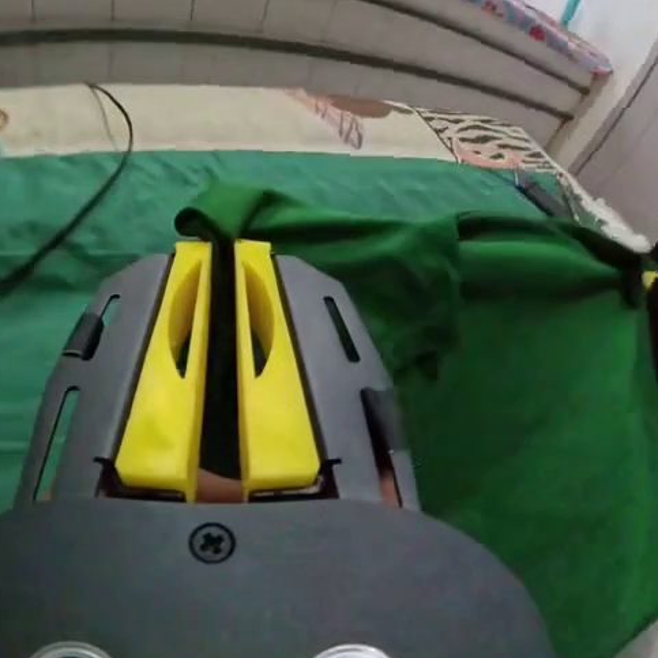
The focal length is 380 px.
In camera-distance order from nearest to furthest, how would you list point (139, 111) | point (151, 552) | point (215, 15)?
1. point (151, 552)
2. point (139, 111)
3. point (215, 15)

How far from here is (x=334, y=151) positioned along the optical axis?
0.672 m

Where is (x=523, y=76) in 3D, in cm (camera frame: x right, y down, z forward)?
(117.3, -128.2, 172.2)

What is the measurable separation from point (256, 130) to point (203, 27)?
69.4cm

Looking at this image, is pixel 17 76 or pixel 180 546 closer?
pixel 180 546

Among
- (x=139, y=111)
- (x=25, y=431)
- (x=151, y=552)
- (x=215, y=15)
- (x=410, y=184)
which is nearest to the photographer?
(x=151, y=552)

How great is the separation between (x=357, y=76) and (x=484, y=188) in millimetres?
905

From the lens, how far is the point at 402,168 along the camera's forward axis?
70.3 cm

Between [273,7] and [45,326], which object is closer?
[45,326]

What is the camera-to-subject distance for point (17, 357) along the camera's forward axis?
0.295m

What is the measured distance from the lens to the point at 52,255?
0.346m

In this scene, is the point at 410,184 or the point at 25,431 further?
the point at 410,184

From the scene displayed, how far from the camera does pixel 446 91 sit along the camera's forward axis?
1.604 m

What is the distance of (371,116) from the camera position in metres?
0.807

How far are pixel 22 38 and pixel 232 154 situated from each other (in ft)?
3.030

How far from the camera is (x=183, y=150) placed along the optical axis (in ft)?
1.623

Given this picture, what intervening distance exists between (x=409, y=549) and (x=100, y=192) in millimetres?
486

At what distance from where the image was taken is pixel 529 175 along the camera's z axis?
3.097ft

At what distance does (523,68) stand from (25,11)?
228.3 centimetres

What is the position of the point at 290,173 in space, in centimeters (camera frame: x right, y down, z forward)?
(-5.3, -23.9, 55.8)

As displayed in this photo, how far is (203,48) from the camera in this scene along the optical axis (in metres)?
0.966

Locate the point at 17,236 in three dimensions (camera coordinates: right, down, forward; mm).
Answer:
(-349, -93, 325)
